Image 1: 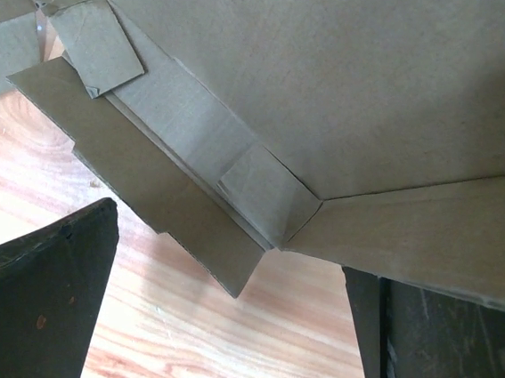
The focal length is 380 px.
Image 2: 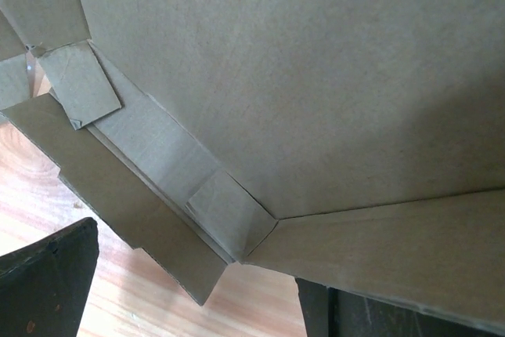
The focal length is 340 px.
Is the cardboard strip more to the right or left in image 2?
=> left
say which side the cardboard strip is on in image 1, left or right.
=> left
